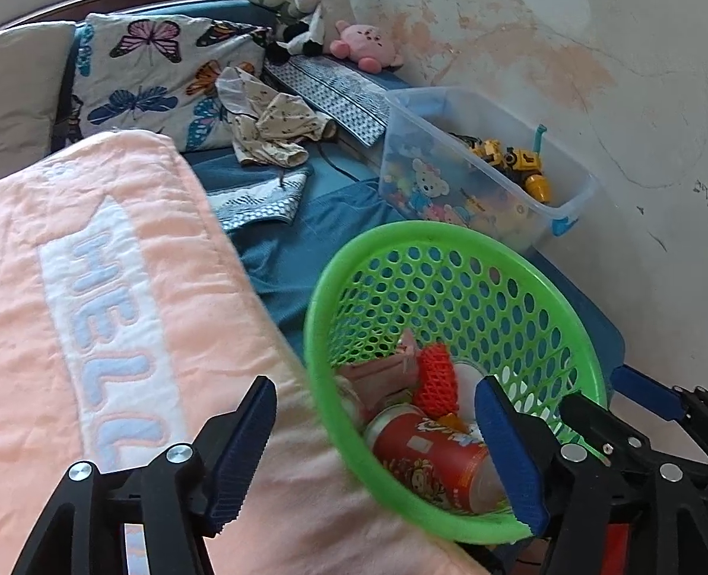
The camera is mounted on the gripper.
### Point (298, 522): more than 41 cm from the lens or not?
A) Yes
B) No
B)

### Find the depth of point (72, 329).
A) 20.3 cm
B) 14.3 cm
A)

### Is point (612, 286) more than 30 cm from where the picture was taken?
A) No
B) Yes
B)

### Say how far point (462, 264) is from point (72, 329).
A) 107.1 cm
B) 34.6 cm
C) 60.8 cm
B)

